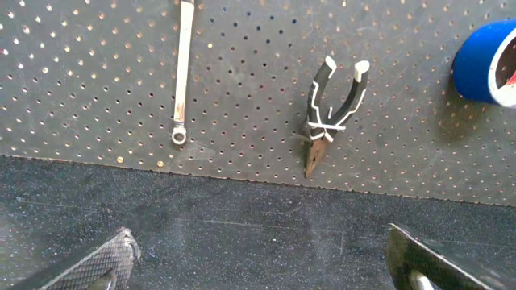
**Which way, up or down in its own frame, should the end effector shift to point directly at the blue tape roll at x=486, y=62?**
up

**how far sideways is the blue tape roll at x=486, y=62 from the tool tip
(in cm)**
right: 24.0 centimeters

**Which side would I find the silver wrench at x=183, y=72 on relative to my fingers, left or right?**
left

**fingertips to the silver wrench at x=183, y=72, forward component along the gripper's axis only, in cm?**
24.4 centimeters

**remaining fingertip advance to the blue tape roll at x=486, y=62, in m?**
0.239 meters

